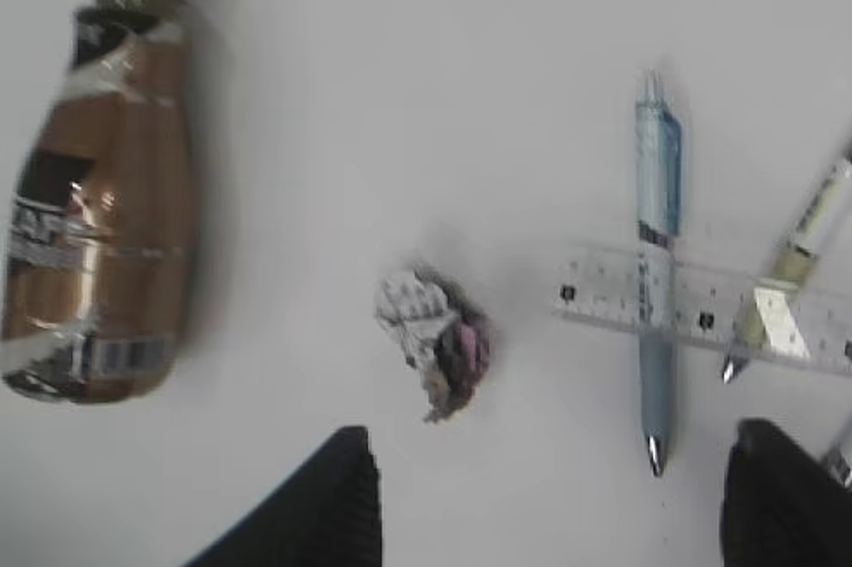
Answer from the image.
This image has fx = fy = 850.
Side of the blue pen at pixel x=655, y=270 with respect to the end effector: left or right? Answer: right
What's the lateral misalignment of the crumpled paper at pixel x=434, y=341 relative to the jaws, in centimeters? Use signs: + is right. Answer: -4
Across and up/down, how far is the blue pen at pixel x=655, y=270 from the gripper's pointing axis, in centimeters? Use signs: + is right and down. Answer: (4, 5)
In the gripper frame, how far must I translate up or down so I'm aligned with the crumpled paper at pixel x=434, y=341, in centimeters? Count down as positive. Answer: 7
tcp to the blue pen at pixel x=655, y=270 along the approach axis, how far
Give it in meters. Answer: 0.17
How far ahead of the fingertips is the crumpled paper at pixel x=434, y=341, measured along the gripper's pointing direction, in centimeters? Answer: 16
